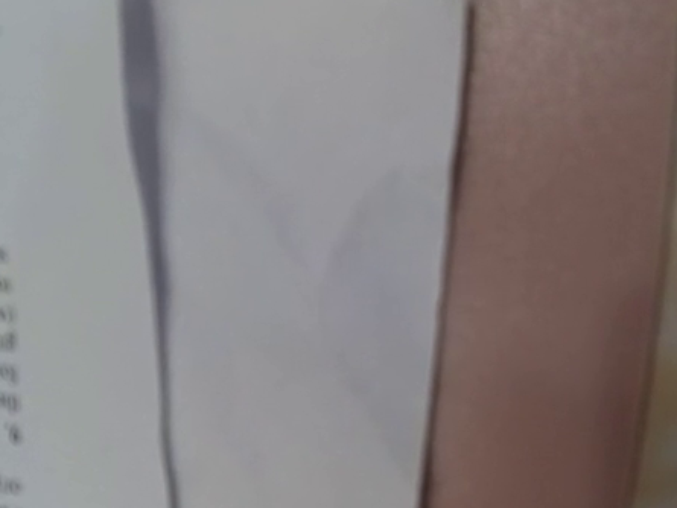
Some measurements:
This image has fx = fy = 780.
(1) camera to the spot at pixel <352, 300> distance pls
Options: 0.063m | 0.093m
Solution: 0.093m
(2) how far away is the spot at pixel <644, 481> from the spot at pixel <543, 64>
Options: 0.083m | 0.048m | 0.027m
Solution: 0.048m
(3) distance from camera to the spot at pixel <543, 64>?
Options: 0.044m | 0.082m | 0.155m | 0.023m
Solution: 0.082m
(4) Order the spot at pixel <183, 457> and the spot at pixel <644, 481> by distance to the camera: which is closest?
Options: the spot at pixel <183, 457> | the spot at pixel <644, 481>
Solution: the spot at pixel <644, 481>
